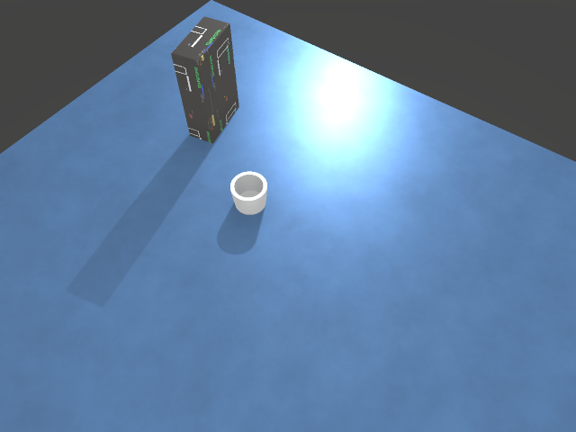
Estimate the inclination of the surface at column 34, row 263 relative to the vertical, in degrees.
90 deg.
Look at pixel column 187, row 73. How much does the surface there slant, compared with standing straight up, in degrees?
0 deg.
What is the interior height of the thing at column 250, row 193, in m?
0.026 m.
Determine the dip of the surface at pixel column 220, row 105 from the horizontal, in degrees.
90 deg.
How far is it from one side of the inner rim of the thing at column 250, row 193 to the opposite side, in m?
0.032 m.
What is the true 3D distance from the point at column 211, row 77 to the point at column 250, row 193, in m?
0.136 m.
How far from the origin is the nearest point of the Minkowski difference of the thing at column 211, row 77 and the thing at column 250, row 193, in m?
0.083 m.
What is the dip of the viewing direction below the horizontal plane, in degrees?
55 deg.
